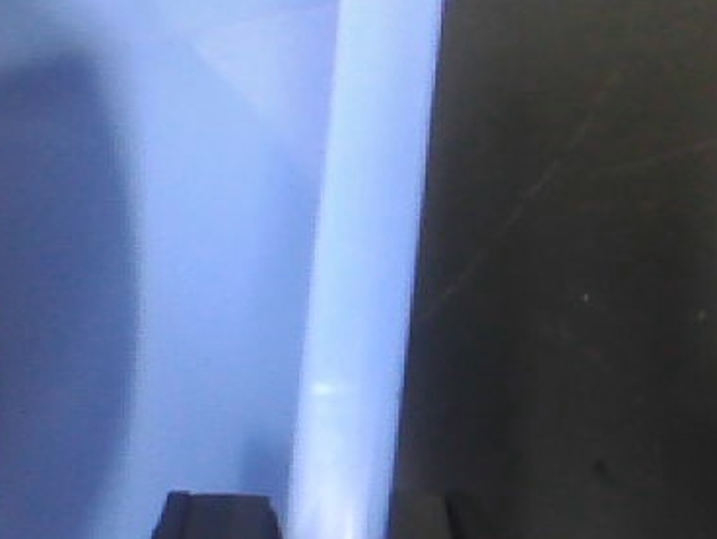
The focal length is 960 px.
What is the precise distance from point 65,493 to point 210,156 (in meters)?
0.078

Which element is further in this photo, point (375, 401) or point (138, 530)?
point (138, 530)

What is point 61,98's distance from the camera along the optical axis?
0.219m

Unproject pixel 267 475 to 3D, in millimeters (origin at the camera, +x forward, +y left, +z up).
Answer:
(193, 19, -42)

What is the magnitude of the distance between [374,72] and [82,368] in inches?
4.87

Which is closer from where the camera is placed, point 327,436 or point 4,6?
point 327,436

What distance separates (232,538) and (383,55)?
0.058 meters

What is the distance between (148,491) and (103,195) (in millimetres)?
67

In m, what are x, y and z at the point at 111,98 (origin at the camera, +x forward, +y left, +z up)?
(0.213, 0.055, 0.038)

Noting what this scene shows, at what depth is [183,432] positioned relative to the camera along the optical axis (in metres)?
0.198

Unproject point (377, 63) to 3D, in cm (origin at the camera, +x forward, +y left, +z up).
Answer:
(11.4, -0.2, 2.4)

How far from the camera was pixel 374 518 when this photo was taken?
96 mm

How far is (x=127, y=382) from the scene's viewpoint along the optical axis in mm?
205

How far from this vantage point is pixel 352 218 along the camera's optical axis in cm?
10.8

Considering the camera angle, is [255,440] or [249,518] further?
[255,440]

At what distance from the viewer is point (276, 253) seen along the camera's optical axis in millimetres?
196

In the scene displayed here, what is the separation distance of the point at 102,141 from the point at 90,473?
0.074 meters

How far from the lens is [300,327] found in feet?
0.629

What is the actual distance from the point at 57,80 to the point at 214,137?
0.042 metres

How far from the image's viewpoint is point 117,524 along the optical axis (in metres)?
0.193

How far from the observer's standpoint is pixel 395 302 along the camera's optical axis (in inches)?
4.16
